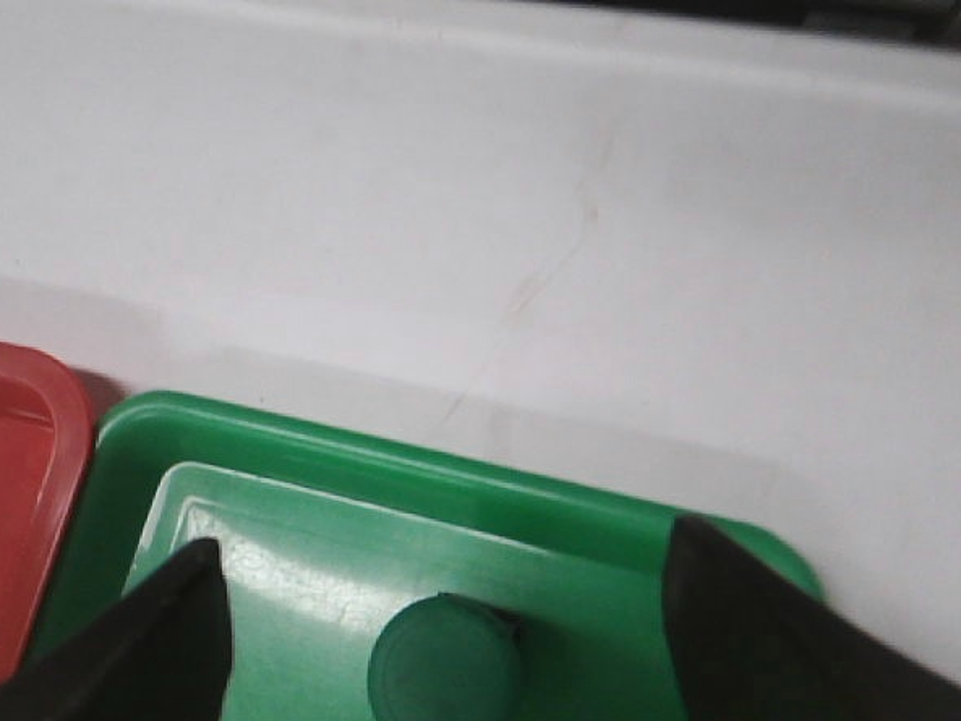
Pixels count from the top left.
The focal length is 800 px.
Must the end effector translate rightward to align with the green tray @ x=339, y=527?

no

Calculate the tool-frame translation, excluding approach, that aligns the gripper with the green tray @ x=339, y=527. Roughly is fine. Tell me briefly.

Move the gripper 4 centimetres left and 8 centimetres down.

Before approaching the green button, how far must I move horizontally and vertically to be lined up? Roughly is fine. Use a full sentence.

To face the green button head-on, the hand should translate 0 centimetres left and 7 centimetres down.

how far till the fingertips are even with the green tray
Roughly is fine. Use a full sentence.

The forward distance from the fingertips along the tool axis to the green tray is 15 centimetres.

